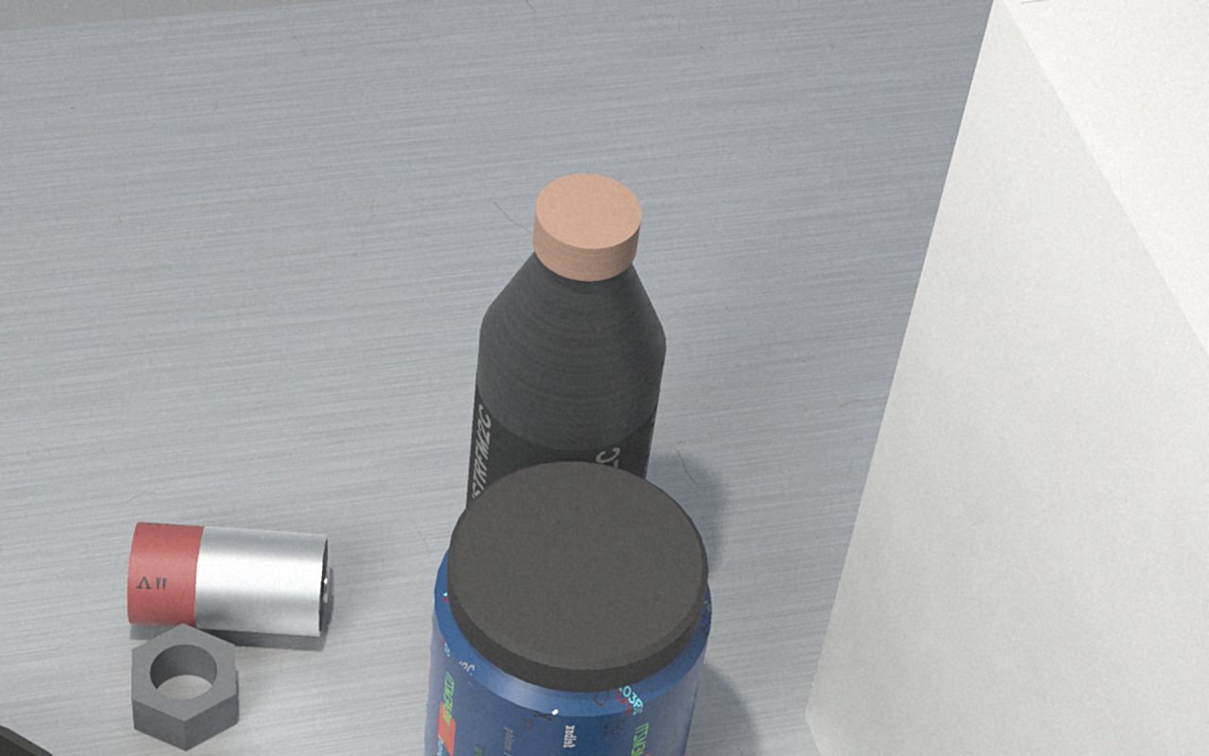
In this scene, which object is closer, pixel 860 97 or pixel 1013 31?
pixel 1013 31

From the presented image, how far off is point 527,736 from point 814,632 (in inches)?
6.21

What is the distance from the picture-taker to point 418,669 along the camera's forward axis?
2.684ft

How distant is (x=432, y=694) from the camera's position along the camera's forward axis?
750 millimetres

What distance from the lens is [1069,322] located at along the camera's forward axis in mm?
583

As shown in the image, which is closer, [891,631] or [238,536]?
[891,631]

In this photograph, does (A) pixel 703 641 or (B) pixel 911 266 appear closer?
(A) pixel 703 641

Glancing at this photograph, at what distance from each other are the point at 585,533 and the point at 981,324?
0.480ft

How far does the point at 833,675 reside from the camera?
0.785 meters

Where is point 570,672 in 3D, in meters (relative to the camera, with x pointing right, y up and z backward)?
(-0.009, -0.081, -0.694)

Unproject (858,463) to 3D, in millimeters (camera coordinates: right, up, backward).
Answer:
(90, -30, -893)

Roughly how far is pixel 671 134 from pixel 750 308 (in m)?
0.096

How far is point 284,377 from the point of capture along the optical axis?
89.6 centimetres

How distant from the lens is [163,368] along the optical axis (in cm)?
89.3

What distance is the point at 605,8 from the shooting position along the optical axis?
3.428ft

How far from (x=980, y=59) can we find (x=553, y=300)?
163mm

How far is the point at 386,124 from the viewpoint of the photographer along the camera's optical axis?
0.987 metres

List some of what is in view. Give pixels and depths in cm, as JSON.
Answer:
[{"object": "nut", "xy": [178, 661], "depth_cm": 80.2}]
